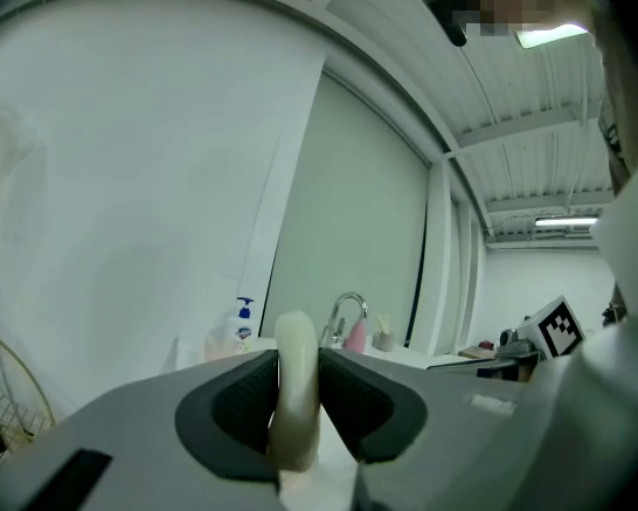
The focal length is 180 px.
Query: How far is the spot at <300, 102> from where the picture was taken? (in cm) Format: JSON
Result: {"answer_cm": 68.7}
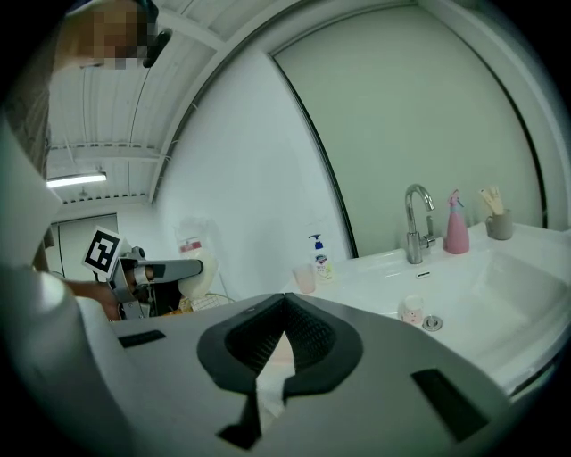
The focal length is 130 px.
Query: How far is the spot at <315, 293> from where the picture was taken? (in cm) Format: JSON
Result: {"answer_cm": 45.9}
